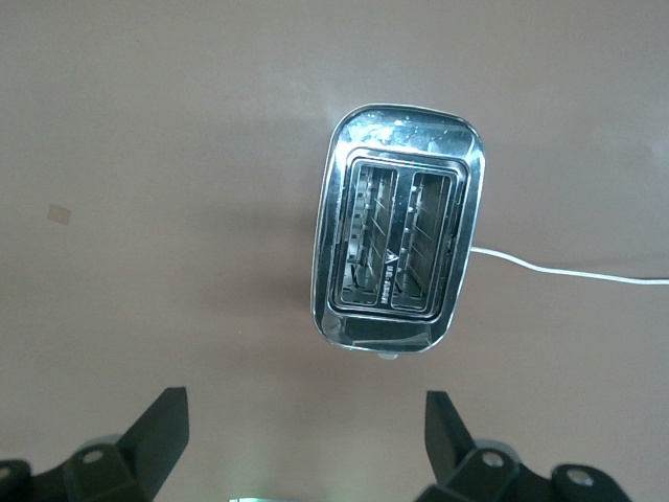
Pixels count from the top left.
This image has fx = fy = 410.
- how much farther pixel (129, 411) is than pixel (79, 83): 0.11 metres.
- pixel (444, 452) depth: 0.12 metres.
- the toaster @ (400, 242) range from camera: 0.40 metres.
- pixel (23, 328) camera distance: 0.60 metres.
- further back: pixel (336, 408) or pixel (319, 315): Pixel (336, 408).
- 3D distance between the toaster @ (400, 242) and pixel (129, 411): 0.53 metres.
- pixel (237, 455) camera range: 0.67 metres.
